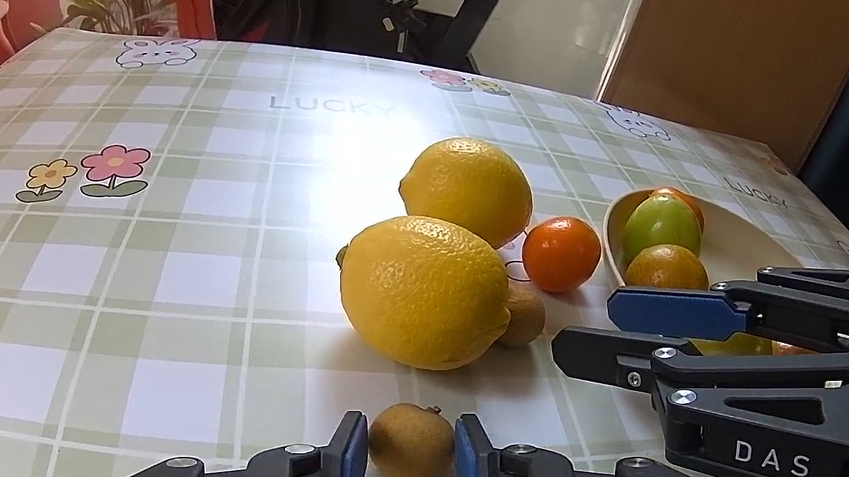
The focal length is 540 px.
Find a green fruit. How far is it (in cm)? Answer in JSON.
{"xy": [663, 220], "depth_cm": 25.7}
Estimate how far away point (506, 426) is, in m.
0.198
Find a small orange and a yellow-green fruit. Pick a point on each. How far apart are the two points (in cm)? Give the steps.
Small orange: at (560, 249), depth ~ 24.2 cm
Yellow-green fruit: at (420, 282), depth ~ 18.0 cm
Difference across the image ~ 6.9 cm
Depth difference = 24.2 - 18.0 = 6.2 cm
Straight-line distance = sqrt(difference across the image**2 + depth difference**2) = sqrt(6.9**2 + 6.2**2) = 9.3 cm
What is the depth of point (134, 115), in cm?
30.7
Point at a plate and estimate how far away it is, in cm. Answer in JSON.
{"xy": [735, 249], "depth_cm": 31.7}
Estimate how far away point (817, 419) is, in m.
0.098
